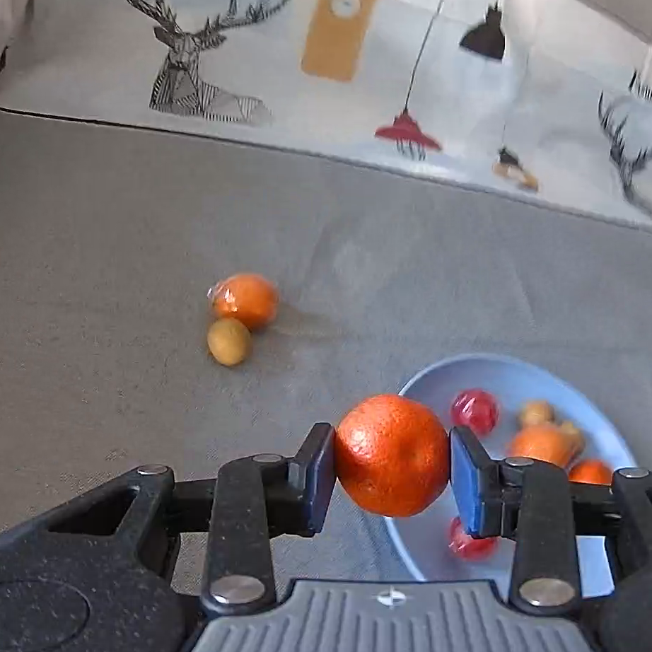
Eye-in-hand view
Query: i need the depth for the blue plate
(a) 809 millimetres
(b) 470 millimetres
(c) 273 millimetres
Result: (c)
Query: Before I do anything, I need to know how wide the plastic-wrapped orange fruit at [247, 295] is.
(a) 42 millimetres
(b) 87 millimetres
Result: (a)
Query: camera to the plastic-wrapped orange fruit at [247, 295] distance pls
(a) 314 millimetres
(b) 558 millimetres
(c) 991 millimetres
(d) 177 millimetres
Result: (a)
